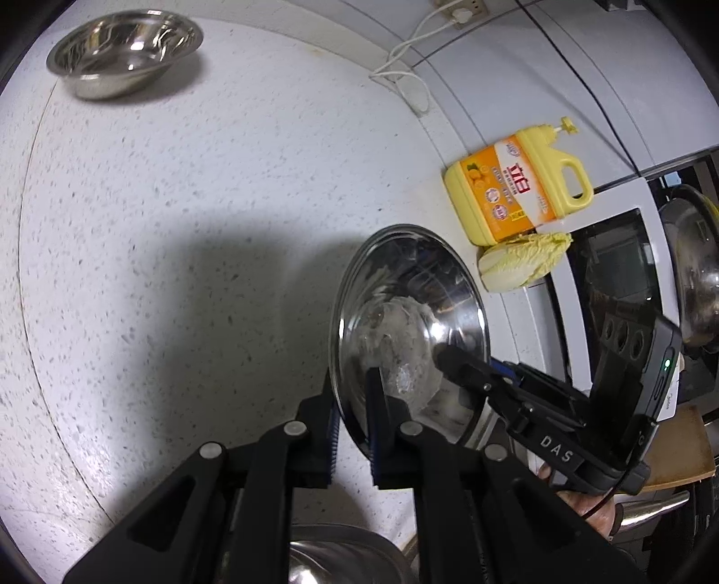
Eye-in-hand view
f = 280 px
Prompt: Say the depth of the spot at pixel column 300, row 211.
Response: 18.0 cm

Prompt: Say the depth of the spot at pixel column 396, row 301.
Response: 16.1 cm

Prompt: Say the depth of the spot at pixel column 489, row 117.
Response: 35.9 cm

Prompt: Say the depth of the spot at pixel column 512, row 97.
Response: 31.5 cm

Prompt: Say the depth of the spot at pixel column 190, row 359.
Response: 11.1 cm

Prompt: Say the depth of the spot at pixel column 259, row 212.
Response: 15.7 cm

